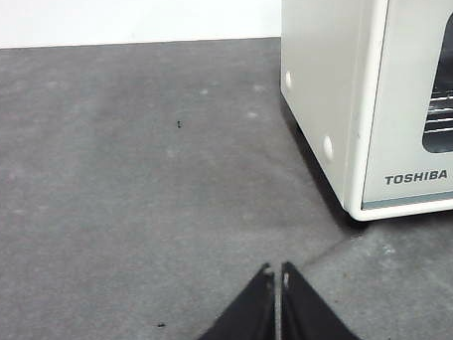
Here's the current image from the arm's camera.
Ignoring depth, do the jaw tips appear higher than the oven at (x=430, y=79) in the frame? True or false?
False.
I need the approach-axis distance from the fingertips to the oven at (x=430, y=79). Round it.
5 in.
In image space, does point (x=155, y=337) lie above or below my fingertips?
Below.
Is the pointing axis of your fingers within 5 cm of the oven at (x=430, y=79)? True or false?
False.
